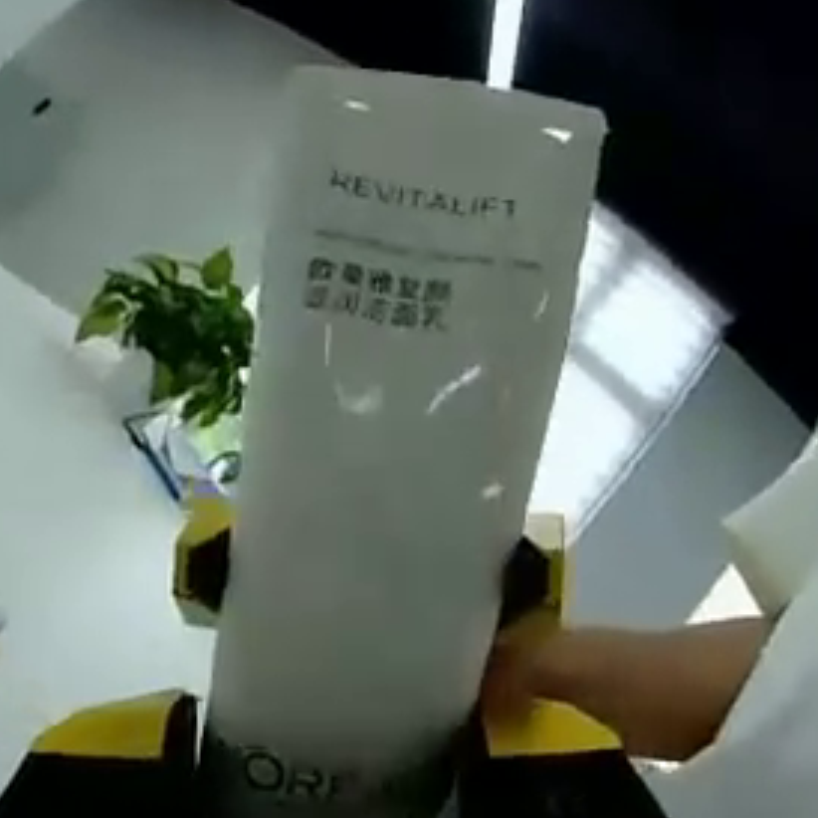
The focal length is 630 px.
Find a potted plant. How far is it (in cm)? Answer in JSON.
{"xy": [174, 308], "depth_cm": 115.4}
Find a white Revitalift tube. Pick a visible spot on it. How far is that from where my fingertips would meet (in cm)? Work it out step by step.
Where the fingertips would meet: pixel (306, 648), depth ≈ 12.4 cm
White Revitalift tube: pixel (431, 195), depth ≈ 7.6 cm
Ahead = object depth − fingertip depth = 7.6 − 12.4 = -4.8 cm
Right of the fingertips ≈ 1.7 cm
Down from the fingertips ≈ -7.7 cm
Distance = √(ahead² + right² + down²) = √((-4.8)² + 1.7² + (-7.7)²) = 9.2 cm
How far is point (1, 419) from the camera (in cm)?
65.9
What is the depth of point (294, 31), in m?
3.066
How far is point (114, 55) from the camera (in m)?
3.053
